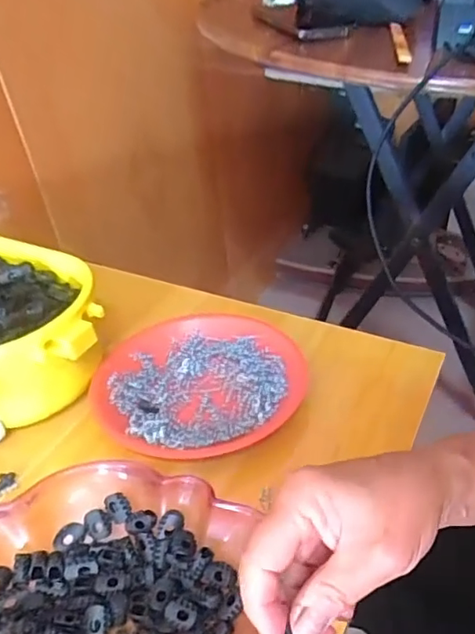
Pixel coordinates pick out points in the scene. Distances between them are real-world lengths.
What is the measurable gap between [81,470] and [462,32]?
1.992ft

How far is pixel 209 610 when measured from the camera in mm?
341

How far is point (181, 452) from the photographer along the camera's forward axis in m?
0.460

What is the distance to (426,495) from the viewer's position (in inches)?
9.01

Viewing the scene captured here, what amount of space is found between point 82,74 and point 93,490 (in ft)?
3.913

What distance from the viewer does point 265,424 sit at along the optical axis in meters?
0.483

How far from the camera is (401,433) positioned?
0.473m

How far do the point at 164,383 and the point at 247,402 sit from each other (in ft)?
0.287

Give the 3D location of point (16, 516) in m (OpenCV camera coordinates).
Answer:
(-0.148, 0.142, 0.394)

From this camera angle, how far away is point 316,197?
1.703 meters

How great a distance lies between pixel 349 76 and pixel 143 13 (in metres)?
0.816

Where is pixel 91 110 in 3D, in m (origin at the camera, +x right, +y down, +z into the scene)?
(-0.322, -0.469, 1.467)

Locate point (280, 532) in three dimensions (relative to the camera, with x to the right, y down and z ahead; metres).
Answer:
(0.020, 0.098, 0.231)

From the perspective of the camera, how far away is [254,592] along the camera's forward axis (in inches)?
8.82

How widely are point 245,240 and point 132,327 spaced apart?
112.6cm

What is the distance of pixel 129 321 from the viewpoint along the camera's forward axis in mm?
691

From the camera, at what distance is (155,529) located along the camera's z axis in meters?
0.386

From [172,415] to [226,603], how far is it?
0.203 metres
